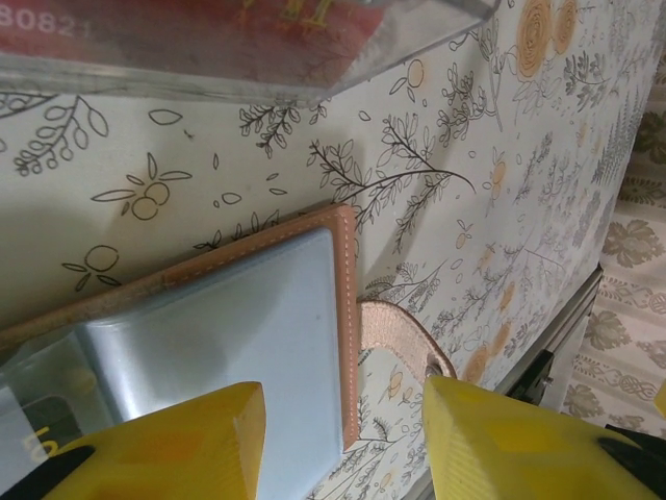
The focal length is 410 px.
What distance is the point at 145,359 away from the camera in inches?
3.20

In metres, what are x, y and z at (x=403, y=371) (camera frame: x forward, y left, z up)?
(0.194, -0.032, -0.058)

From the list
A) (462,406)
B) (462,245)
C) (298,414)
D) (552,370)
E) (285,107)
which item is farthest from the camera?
(552,370)

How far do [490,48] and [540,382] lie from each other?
0.37 metres

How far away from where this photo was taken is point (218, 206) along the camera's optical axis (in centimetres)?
9.5

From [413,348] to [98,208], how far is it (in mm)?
103

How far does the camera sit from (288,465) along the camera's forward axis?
0.13 metres

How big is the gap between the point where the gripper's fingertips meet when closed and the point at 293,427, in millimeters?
40

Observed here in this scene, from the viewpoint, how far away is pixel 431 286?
0.19 metres

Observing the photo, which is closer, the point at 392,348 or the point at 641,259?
the point at 392,348

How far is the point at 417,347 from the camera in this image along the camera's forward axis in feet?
0.44

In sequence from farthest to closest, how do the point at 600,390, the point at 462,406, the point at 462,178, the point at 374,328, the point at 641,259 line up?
the point at 600,390
the point at 641,259
the point at 462,178
the point at 374,328
the point at 462,406

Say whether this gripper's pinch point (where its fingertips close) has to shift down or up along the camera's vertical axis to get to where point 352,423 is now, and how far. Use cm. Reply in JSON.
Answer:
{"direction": "down", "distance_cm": 3.2}

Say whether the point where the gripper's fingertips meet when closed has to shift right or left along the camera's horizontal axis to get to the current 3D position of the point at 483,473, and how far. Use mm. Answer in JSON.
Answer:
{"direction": "right", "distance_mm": 19}

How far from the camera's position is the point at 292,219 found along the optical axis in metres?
0.11

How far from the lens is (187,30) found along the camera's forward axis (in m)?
0.06

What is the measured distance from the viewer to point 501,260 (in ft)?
0.81

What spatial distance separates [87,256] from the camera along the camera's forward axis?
7.8 centimetres

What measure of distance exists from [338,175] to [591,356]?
644 millimetres

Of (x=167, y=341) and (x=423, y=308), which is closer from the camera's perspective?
(x=167, y=341)

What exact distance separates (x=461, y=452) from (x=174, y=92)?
8.5 cm

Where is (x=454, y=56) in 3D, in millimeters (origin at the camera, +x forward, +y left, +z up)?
(147, -43, 71)

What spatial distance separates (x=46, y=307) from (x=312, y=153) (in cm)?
7.1

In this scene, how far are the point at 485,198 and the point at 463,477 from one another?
16.1 centimetres

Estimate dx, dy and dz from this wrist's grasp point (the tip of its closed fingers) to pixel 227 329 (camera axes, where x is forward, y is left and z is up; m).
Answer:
(0.001, 0.027, 0.016)

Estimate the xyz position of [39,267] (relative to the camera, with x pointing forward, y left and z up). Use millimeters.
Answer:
(72, 54, -3)
